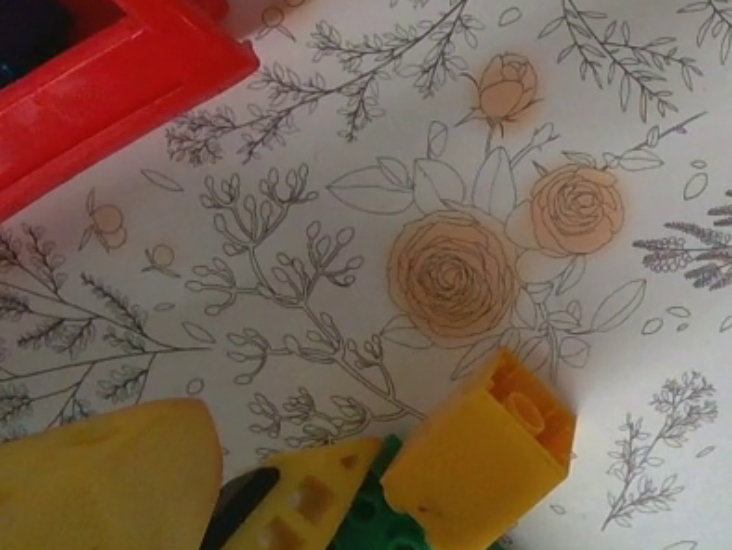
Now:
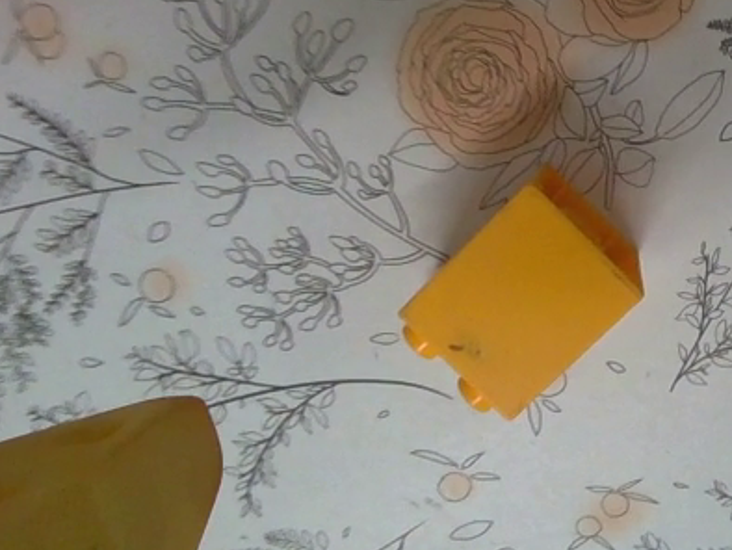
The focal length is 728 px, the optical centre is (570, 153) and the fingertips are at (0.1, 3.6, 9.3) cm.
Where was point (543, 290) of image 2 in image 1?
[489, 469]
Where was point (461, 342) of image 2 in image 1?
[427, 505]
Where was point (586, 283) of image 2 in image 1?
[523, 463]
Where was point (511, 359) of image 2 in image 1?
[465, 521]
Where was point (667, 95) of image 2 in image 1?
[601, 297]
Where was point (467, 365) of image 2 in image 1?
[432, 522]
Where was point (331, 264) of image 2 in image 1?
[332, 418]
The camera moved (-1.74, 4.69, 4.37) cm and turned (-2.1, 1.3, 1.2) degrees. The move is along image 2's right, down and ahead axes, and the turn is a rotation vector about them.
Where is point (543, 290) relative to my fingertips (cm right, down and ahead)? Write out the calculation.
In image 1: (489, 469)
Lens distortion: small
Without the rotation = (489, 469) rotated by (2.1, -1.3, -1.2) degrees = (480, 440)
Shift in y = 440 − 290 = 150 px
Pixels from centre = 440 − 153 = 287 px
Depth = (focal length × move down − pixels from centre × move ahead) ÷ shift = (728 × 4.69 − 287 × 4.37) ÷ 150 = (3414.32 − 1254.19) ÷ 150 = 2160.13 ÷ 150 = 14.4 cm
Right of the camera = (x − centre x) × depth ÷ focal length = (543 − 570) × 14.4 ÷ 728 = -0.5 cm
Down from the camera = (y − centre y) × depth ÷ focal length = (290 − 153) × 14.4 ÷ 728 = 2.7 cm
Offset = (right, down, depth) − fingertips = (-0.5, 2.7, 14.4) − (0.1, 3.6, 9.3) = (-0.6, -0.9, 5.1) cm
Would closing now pinch that exact spot? no
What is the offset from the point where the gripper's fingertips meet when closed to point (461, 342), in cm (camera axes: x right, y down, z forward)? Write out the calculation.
In image 1: (427, 505)
Lens distortion: small
Without the rotation = (427, 505) rotated by (2.1, -1.3, -1.2) degrees = (419, 477)
Shift in y = 477 − 342 = 135 px
Pixels from centre = 477 − 153 = 324 px
Depth = (focal length × move down − pixels from centre × move ahead) ÷ shift = (728 × 4.69 − 324 × 4.37) ÷ 135 = (3414.32 − 1415.88) ÷ 135 = 1998.44 ÷ 135 = 14.8 cm
Right of the camera = (x − centre x) × depth ÷ focal length = (461 − 570) × 14.8 ÷ 728 = -2.2 cm
Down from the camera = (y − centre y) × depth ÷ focal length = (342 − 153) × 14.8 ÷ 728 = 3.8 cm
Offset = (right, down, depth) − fingertips = (-2.2, 3.8, 14.8) − (0.1, 3.6, 9.3) = (-2.3, 0.2, 5.5) cm
Would closing now pinch that exact spot? no
